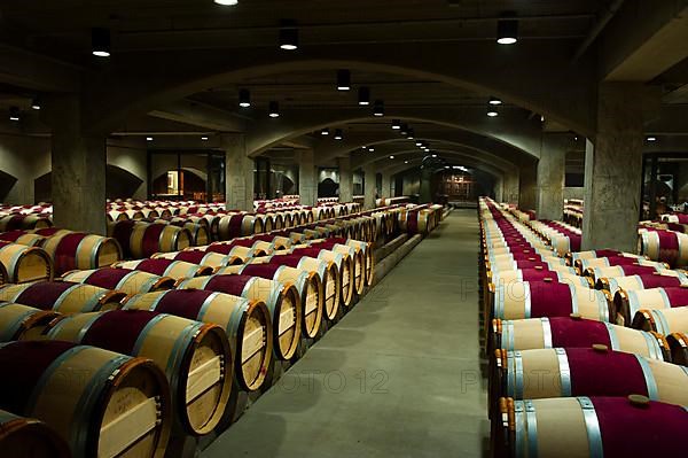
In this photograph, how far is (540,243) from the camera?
9742 millimetres

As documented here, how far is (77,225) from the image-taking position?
1063 cm

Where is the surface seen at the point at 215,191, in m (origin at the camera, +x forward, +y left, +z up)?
(37.91, 8.34, 2.45)

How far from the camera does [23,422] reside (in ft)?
6.57

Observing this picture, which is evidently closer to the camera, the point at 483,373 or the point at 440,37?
the point at 483,373

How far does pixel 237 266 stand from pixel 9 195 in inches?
739

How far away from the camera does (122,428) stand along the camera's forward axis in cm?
267

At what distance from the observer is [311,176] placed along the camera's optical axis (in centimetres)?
2472

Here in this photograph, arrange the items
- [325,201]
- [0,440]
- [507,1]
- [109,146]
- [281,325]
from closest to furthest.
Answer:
[0,440], [281,325], [507,1], [109,146], [325,201]

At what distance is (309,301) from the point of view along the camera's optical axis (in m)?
5.87

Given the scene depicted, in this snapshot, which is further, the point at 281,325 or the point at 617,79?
the point at 617,79

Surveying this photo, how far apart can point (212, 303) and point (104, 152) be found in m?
8.07

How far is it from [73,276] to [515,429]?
13.9ft

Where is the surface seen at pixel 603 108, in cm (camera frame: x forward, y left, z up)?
(834, -369, 171)

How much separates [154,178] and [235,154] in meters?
15.3

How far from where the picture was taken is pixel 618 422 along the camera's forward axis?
2.31 meters

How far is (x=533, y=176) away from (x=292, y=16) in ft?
62.1

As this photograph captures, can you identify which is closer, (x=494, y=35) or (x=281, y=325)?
(x=281, y=325)

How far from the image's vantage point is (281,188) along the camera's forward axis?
4947 cm

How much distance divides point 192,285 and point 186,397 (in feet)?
5.71

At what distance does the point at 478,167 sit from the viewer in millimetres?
45188

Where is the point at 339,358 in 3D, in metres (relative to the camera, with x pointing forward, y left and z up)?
(5.79, 0.04, -1.28)

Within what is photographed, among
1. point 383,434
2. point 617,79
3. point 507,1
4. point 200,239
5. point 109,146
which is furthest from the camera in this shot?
point 109,146
